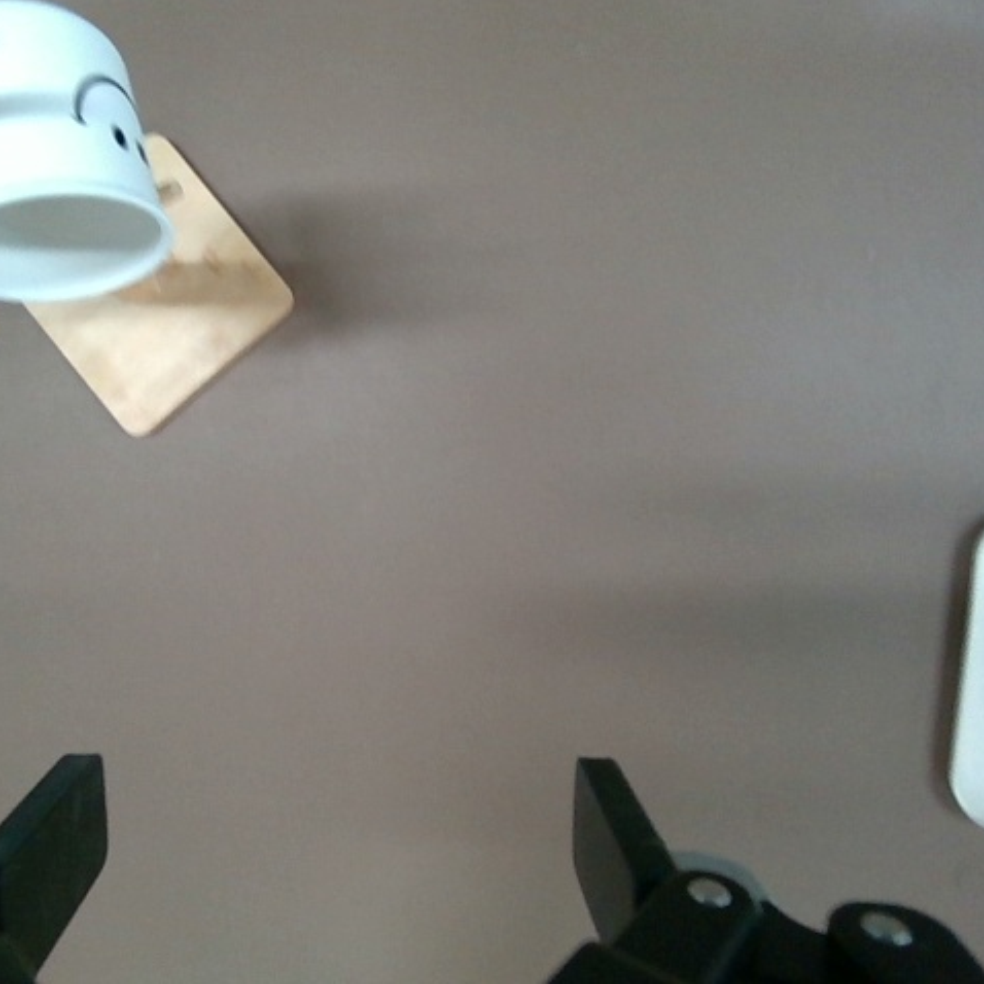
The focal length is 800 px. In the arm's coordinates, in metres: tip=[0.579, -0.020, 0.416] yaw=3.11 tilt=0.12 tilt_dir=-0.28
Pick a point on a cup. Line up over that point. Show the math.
Cup: pixel (33, 165)
Spot straight below the gripper: (442, 549)
Offset right in the image ≈ -0.132 m
Offset up in the image ≈ 0.179 m
Image right, in the arm's axes = (cos(yaw), sin(yaw)) = (cos(3.11), sin(3.11)) = (-1.000, 0.032)
Image up, in the arm's axes = (-sin(yaw), cos(yaw)) = (-0.032, -1.000)
Move = offset right × image right + offset up × image up = -0.132 × (-1.000, 0.032) + 0.179 × (-0.032, -1.000) = (0.126, -0.183) m
Target = tip + move = (0.579, -0.020) + (0.126, -0.183) = (0.705, -0.203) m
Length of the move = √(0.126² + (-0.183)²) = 0.222 m
Lined up before the move (within 0.02 m)? 0.222 ≥ 0.02, so no
